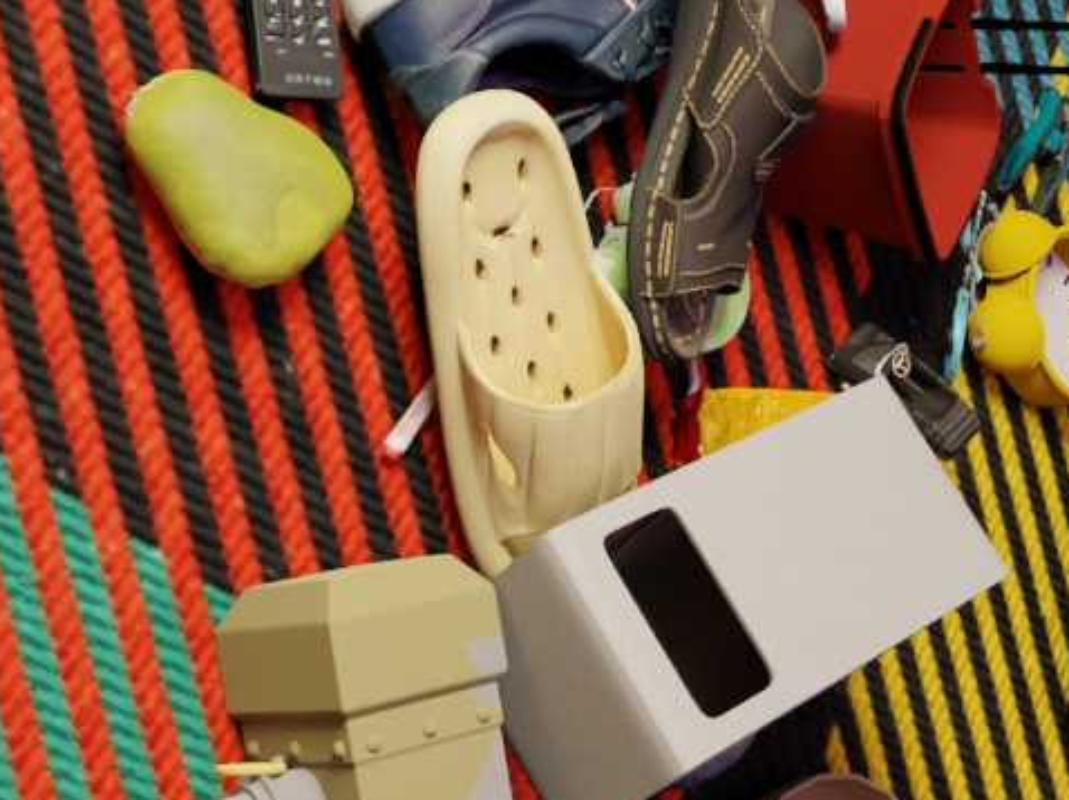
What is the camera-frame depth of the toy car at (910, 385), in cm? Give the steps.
Opposite edges: (840, 344), (975, 435)
Physical span across the view ≈ 9.4 cm
Span in pixels = √((975 - 840)² + (435 - 344)²) = 163 px
Focal length ≈ 2050 px
Depth = focal length × physical span / span in pixels = 2050 × 9.4 / 163 = 118.2 cm
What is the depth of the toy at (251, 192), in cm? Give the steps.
Opposite edges: (150, 80), (313, 259)
Physical span across the view ≈ 11.1 cm
Span in pixels = √((313 - 150)² + (259 - 80)²) = 242 px
Depth = focal length × physical span / span in pixels = 2050 × 11.1 / 242 = 94.0 cm
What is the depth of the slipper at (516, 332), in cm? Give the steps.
Opposite edges: (475, 91), (565, 522)
Physical span across the view ≈ 21.1 cm
Span in pixels = √((565 - 475)² + (522 - 91)²) = 440 px
Depth = focal length × physical span / span in pixels = 2050 × 21.1 / 440 = 98.3 cm
